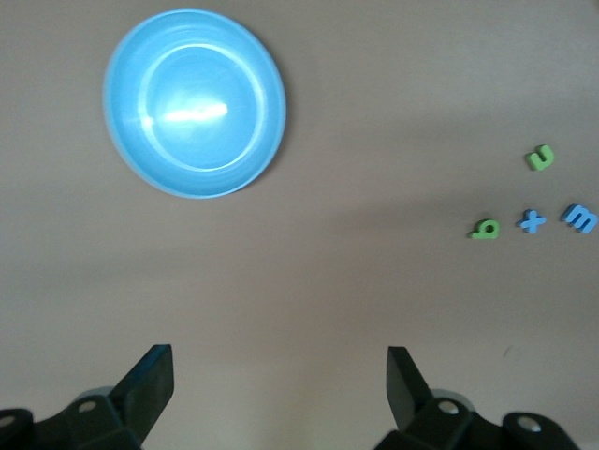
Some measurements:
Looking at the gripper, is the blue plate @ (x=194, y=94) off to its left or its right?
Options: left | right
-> left
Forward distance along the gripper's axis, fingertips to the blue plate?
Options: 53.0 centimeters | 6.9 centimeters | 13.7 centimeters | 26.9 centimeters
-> 26.9 centimeters
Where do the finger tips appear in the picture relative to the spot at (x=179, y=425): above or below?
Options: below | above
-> above
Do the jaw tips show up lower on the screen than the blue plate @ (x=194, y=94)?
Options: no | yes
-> yes
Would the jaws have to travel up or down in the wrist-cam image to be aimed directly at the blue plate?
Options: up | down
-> up
